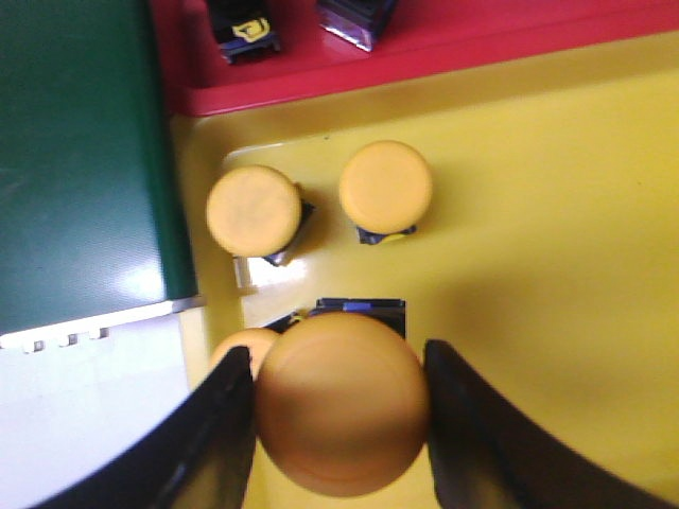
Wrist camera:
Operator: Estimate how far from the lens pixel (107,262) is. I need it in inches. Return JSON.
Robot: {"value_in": 8.7}
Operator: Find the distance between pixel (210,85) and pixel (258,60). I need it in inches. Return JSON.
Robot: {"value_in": 1.2}
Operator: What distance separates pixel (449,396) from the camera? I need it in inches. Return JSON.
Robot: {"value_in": 3.6}
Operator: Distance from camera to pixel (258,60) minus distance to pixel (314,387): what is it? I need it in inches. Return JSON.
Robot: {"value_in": 7.5}
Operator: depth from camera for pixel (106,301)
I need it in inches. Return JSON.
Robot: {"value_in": 8.6}
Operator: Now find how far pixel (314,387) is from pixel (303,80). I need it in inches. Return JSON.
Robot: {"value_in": 7.7}
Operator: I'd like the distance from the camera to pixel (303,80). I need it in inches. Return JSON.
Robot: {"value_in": 10.3}
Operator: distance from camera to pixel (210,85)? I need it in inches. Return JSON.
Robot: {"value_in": 11.4}
